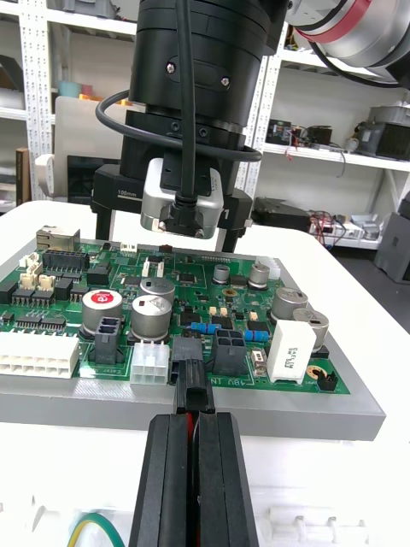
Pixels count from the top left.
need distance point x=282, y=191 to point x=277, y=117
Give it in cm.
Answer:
55.4 cm
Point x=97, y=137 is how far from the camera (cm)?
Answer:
163.0 cm
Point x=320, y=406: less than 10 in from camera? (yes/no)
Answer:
Yes
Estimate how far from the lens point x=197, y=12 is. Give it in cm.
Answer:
17.5 cm
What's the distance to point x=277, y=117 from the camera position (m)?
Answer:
2.538 m
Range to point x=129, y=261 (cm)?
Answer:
23.6 cm
